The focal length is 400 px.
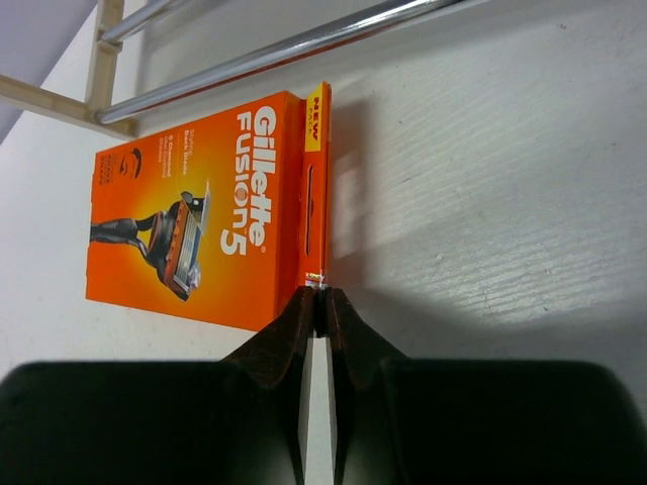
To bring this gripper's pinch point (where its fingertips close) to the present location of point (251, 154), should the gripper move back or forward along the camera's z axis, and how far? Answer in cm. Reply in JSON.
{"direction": "forward", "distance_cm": 2.3}

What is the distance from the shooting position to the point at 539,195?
0.410 feet

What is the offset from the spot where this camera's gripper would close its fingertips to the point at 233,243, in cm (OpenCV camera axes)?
(-3.6, -1.8, 2.7)

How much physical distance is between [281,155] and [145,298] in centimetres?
11.7

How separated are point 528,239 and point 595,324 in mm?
30

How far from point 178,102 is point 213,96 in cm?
3.8

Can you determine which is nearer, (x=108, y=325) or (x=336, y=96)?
(x=336, y=96)

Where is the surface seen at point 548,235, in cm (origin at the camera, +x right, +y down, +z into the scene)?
(7.0, -0.2, 12.2)

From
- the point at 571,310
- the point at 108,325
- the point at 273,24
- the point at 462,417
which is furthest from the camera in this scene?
the point at 108,325

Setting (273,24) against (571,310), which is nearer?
(571,310)

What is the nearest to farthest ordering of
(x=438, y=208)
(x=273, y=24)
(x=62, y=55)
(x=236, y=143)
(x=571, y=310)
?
(x=571, y=310) → (x=438, y=208) → (x=236, y=143) → (x=273, y=24) → (x=62, y=55)

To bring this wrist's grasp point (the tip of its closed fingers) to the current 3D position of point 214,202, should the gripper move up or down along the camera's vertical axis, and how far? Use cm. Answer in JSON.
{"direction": "up", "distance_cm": 3.7}

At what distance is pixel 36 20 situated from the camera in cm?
37.7

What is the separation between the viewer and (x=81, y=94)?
0.364 m

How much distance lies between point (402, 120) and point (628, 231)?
0.278ft

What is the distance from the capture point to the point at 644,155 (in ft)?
0.360

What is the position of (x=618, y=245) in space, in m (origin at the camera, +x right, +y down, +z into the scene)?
(0.084, 0.001, 0.111)

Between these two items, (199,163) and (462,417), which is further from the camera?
(199,163)

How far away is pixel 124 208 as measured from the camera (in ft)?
0.769

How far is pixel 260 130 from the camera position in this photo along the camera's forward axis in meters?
0.170

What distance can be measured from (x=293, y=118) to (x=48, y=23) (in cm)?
36.9

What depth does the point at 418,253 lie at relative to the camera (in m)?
0.148

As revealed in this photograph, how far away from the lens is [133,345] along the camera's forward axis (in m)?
0.264

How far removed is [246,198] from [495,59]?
0.109m

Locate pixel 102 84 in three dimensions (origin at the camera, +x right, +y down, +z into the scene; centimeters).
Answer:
(-15.4, -11.1, 27.8)

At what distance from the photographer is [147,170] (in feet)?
0.731

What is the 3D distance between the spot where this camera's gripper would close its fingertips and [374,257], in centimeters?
2.9
